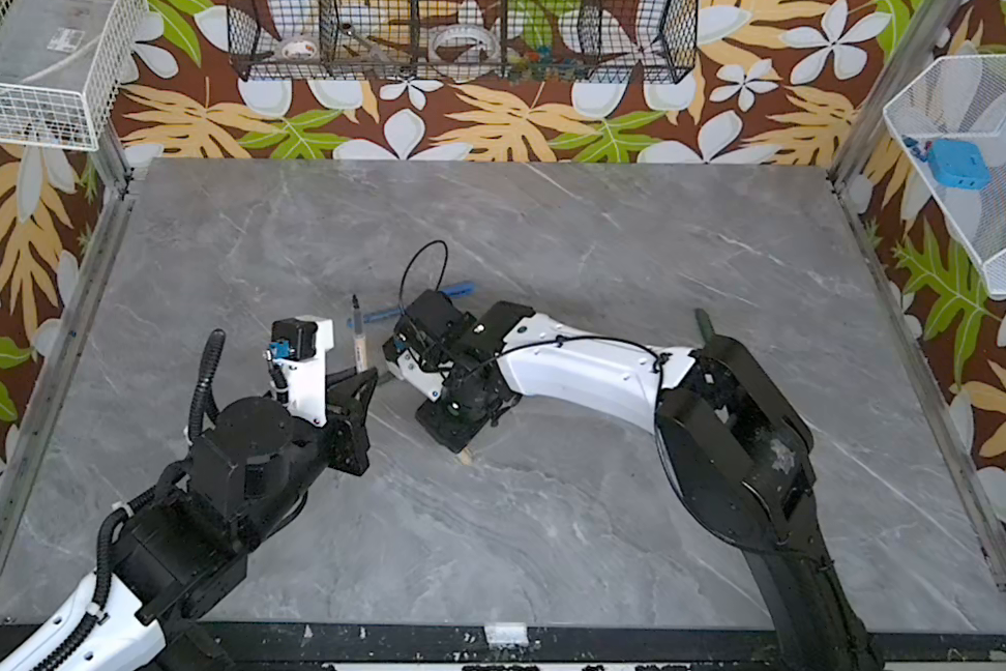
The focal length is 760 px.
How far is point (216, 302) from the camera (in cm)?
107.3
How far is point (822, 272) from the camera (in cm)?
110.5
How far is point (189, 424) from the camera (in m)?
0.535
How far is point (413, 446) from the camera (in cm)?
93.7
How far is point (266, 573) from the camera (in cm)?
84.6
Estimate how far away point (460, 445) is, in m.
0.839
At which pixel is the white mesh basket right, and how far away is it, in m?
(998, 140), 0.903 m
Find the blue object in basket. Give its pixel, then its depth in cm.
(959, 164), 86.9 cm
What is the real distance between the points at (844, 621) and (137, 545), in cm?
56.4
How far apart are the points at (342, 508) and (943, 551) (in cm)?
68.7
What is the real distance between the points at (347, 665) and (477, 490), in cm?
23.3
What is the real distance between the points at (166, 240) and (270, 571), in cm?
52.9
